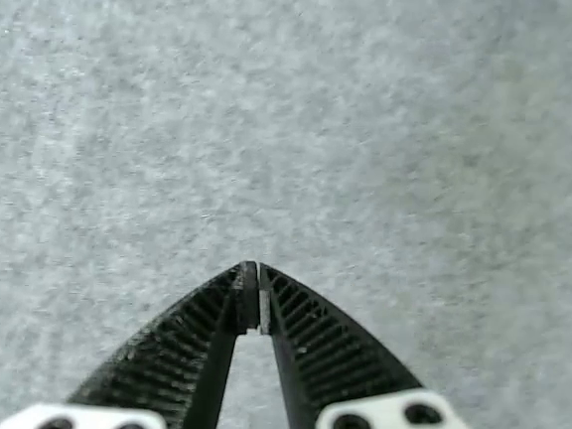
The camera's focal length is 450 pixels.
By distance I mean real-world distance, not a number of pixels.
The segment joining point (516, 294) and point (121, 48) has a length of 24 cm.
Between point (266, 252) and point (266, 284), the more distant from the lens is point (266, 252).
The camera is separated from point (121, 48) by 22 cm.
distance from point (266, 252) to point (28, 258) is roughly 12 cm
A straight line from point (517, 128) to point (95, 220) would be 22 cm long.
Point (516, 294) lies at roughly 24 cm from the camera.
